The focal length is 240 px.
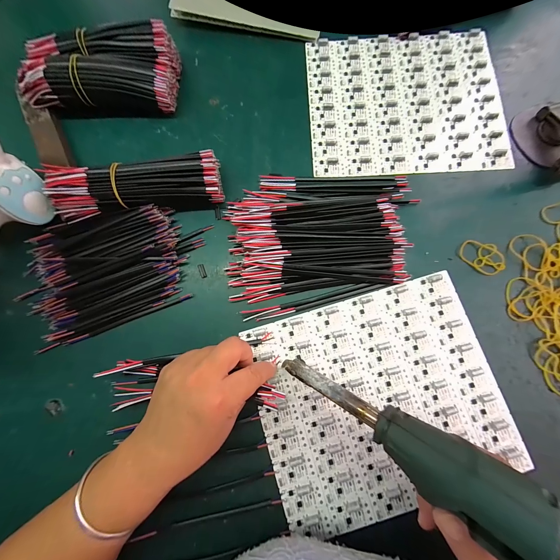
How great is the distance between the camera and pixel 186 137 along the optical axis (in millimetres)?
307

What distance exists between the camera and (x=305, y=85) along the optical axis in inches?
12.30

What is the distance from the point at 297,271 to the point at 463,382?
0.204 metres

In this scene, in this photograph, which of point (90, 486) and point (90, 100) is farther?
point (90, 100)

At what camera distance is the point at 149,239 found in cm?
27.0

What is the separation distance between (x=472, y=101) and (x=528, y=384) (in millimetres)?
330

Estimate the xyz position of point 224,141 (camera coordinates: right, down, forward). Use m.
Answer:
(-0.071, -0.175, 0.306)

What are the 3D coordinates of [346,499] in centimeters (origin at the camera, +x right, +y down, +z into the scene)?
(6.3, 20.8, 23.0)

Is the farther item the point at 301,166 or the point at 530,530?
the point at 301,166

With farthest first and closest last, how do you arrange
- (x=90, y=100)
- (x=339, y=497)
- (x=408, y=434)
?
1. (x=90, y=100)
2. (x=339, y=497)
3. (x=408, y=434)

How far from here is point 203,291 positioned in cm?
27.1

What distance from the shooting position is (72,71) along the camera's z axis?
27.0 cm

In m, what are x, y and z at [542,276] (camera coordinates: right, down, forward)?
(0.280, -0.004, 0.258)

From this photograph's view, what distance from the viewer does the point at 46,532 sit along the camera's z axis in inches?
7.34

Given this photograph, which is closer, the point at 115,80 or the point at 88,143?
the point at 115,80

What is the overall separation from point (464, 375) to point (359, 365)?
0.348 feet

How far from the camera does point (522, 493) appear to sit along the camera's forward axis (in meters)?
0.122

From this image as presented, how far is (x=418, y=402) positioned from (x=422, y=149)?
0.949 feet

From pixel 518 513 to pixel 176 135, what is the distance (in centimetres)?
42.9

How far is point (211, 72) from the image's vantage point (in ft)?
1.058

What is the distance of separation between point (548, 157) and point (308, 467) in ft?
1.452

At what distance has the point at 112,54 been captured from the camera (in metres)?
0.282

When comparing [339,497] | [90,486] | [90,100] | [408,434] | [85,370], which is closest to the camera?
[408,434]
